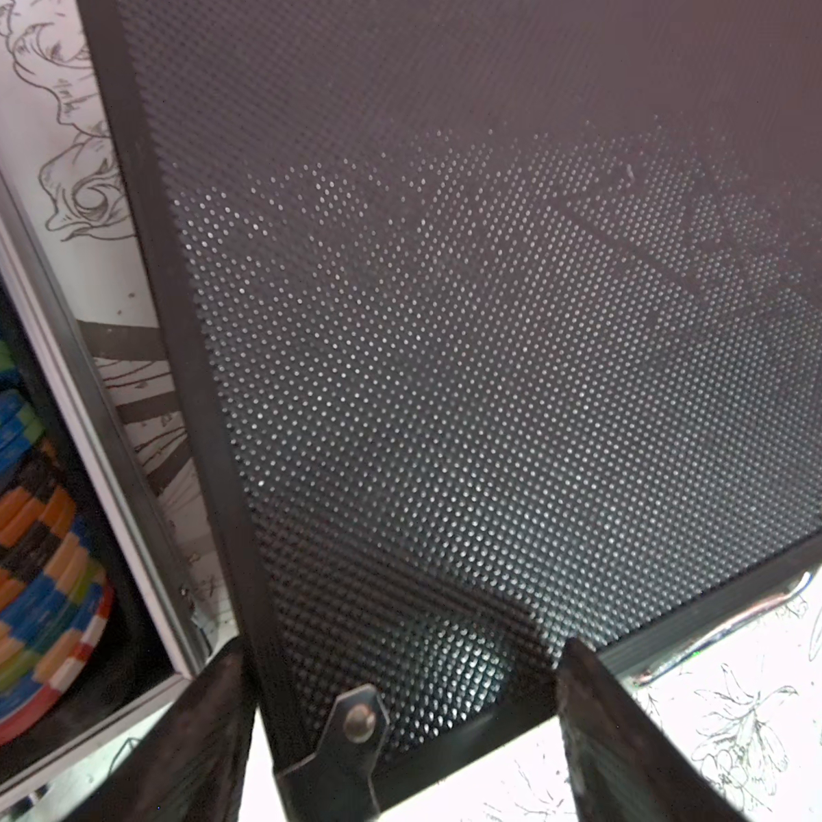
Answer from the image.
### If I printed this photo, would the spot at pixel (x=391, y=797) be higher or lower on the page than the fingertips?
The spot at pixel (x=391, y=797) is lower in the photo.

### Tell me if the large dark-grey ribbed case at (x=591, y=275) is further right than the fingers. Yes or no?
yes

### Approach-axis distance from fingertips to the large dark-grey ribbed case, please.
50 millimetres more.

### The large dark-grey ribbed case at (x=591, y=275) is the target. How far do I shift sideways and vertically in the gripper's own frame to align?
Go 44 millimetres to the right and 63 millimetres up.

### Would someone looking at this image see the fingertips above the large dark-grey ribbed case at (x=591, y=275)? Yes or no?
No.

